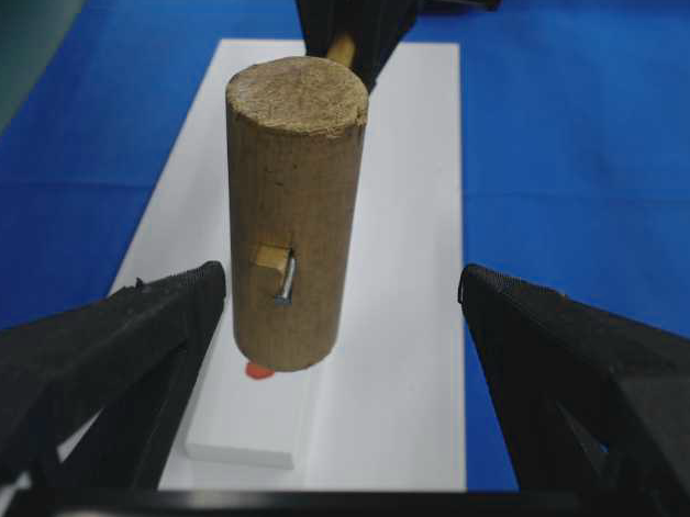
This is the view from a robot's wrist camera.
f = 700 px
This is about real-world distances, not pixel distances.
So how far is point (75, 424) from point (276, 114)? ~113 mm.
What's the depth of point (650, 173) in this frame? ~513 mm.
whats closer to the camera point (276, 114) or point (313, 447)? Point (276, 114).
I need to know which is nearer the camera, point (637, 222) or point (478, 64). Point (637, 222).
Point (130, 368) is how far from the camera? ~113 mm.
